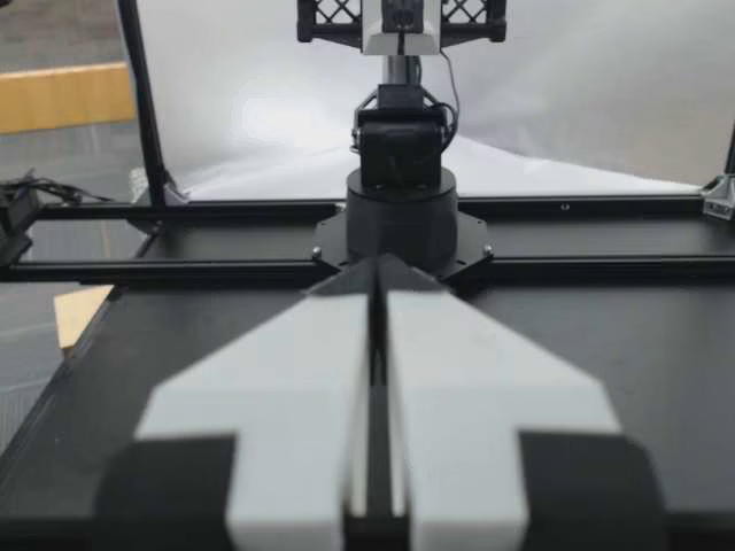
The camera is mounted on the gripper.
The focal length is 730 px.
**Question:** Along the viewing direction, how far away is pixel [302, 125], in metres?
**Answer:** 0.963 metres

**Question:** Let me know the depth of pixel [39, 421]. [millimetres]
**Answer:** 559 millimetres

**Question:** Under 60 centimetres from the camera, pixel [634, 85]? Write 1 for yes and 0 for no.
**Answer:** 0

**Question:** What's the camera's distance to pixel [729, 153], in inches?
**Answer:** 38.0 inches

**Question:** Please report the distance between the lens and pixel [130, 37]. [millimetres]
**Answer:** 826 millimetres

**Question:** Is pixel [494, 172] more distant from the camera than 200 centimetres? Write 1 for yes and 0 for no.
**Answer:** 0

